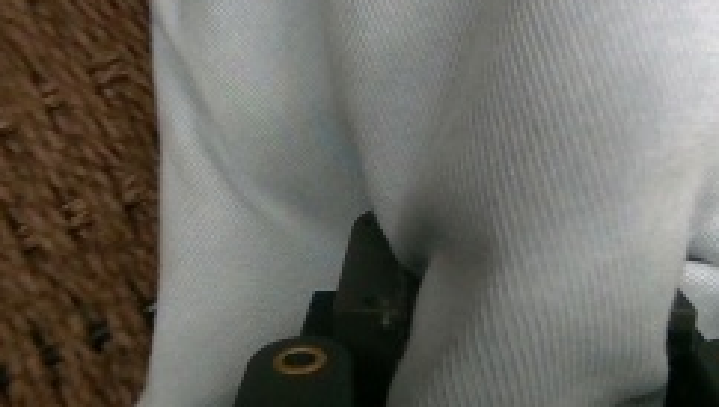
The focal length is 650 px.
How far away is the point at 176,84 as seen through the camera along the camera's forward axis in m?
0.12

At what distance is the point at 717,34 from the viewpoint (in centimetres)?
6.6

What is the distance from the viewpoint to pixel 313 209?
0.11 meters

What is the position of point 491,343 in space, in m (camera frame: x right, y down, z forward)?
(0.014, 0.014, 0.065)

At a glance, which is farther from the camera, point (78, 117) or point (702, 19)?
point (78, 117)

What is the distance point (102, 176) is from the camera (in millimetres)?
149

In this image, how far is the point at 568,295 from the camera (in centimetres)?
6.4

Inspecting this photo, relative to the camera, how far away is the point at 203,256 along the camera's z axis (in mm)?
116

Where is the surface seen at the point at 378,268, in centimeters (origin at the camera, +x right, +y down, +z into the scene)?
(0.3, 0.9, 8.8)

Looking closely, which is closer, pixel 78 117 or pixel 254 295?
pixel 254 295

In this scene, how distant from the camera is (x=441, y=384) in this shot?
6.7 cm

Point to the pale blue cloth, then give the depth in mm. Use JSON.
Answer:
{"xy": [542, 158], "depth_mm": 66}

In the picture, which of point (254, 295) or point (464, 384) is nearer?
point (464, 384)

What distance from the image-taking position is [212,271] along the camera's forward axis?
115mm

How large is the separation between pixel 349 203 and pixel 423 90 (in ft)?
0.09

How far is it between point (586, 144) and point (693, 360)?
29 millimetres

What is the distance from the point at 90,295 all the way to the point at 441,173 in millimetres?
103

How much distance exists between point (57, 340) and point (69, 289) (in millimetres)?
11
